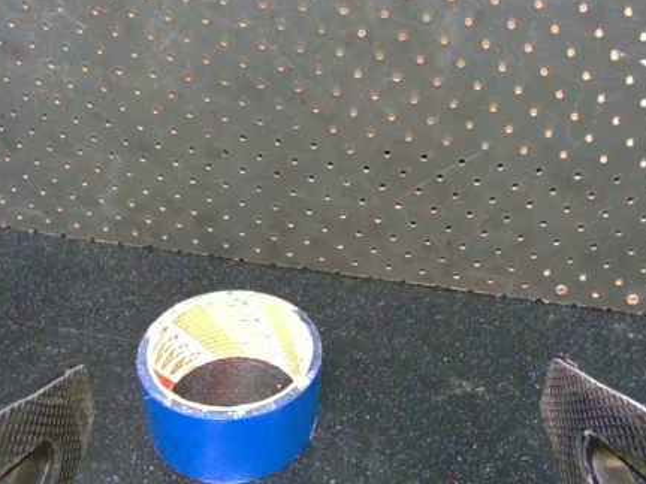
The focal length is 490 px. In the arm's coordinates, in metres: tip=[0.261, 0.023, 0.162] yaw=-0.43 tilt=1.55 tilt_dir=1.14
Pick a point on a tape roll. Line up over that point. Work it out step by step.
Tape roll: pixel (223, 444)
Where the gripper would land: below the image
Error right in the image ≈ -0.036 m
Error up in the image ≈ 0.067 m
Image right, in the arm's axes = (cos(yaw), sin(yaw)) = (cos(-0.43), sin(-0.43)) = (0.909, -0.417)
Image up, in the arm's axes = (-sin(yaw), cos(yaw)) = (0.417, 0.909)
Move = error right × image right + error up × image up = -0.036 × (0.909, -0.417) + 0.067 × (0.417, 0.909) = (-0.005, 0.076) m
Goal = tip + move = (0.261, 0.023) + (-0.005, 0.076) = (0.256, 0.099) m
Distance to move = √((-0.005)² + 0.076²) = 0.076 m
Lined up before the move (within 0.02 m)? 0.076 ≥ 0.02, so no
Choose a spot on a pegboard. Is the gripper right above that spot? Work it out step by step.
Pegboard: pixel (495, 124)
Where the gripper would land: below the image
Error right in the image ≈ 0.113 m
Error up in the image ≈ 0.243 m
Image right, in the arm's axes = (cos(yaw), sin(yaw)) = (cos(-0.43), sin(-0.43)) = (0.909, -0.417)
Image up, in the arm's axes = (-sin(yaw), cos(yaw)) = (0.417, 0.909)
Move = error right × image right + error up × image up = 0.113 × (0.909, -0.417) + 0.243 × (0.417, 0.909) = (0.204, 0.174) m
Goal = tip + move = (0.261, 0.023) + (0.204, 0.174) = (0.465, 0.197) m
Distance to move = √(0.204² + 0.174²) = 0.268 m
Lined up (within 0.02 m)? 0.268 ≥ 0.02, so no
